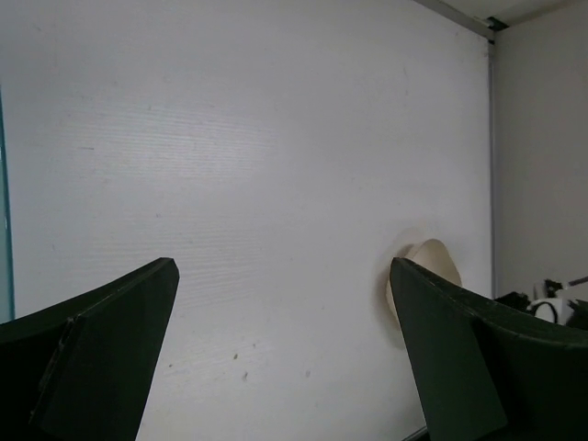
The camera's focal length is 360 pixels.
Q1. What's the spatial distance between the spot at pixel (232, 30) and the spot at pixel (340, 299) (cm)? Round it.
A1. 35 cm

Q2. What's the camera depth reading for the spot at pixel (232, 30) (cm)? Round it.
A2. 38 cm

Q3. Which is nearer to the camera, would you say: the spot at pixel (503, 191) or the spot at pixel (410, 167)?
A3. The spot at pixel (410, 167)

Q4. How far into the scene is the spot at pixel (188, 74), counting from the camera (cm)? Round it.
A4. 36 cm

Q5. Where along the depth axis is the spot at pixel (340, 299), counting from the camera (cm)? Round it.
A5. 48 cm

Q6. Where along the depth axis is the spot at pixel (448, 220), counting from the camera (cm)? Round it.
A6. 63 cm

